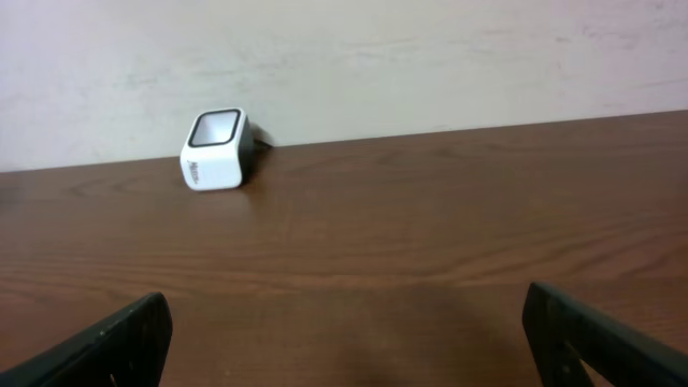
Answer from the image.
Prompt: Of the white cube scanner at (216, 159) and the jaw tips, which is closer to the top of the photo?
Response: the white cube scanner at (216, 159)

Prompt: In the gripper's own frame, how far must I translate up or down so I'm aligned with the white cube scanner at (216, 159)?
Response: down by 0.086 metres

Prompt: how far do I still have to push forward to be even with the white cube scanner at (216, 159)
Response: 0.377 metres

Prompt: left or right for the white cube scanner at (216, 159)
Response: left

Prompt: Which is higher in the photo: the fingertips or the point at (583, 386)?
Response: the fingertips

